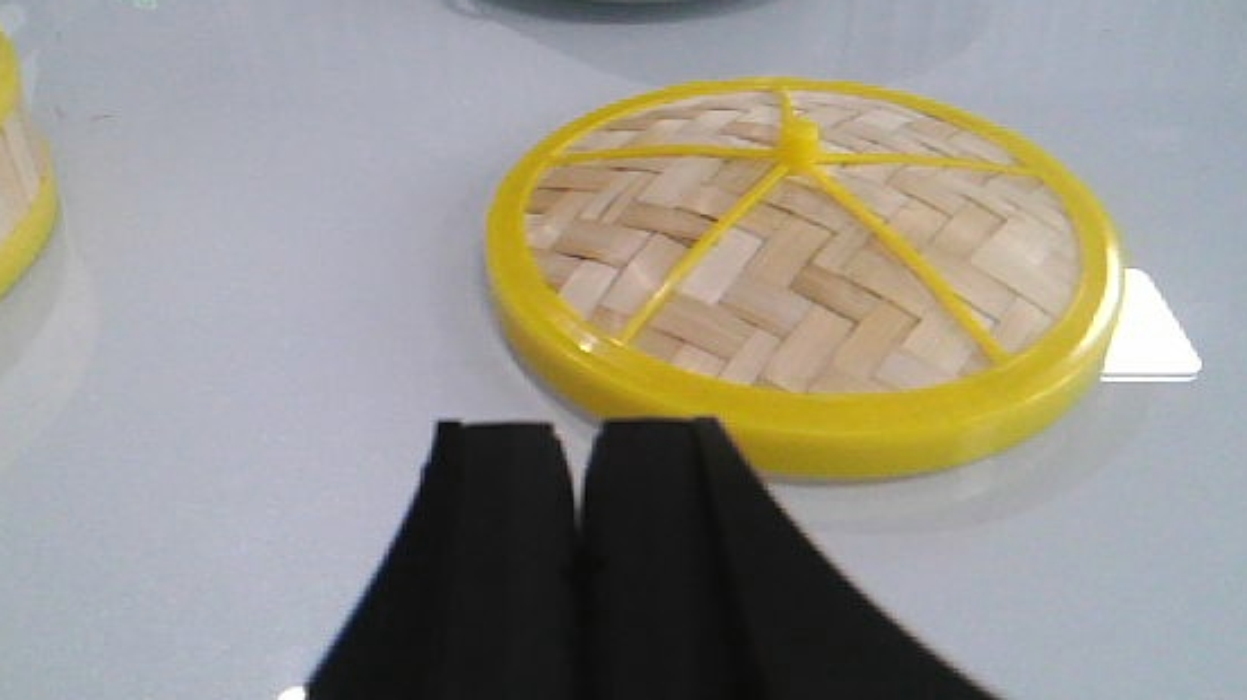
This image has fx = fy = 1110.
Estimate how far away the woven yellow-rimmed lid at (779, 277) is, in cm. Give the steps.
True span ≈ 20.5 cm
Endpoints: (491, 277), (1119, 277)
Span in the image = 1119 - 491 = 628 px
Distance = focal length · true span / span in the image = 1110 · 20.5 / 628 = 36.2 cm
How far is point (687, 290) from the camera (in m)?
0.348
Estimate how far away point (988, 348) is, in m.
0.331
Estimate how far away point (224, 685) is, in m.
0.268
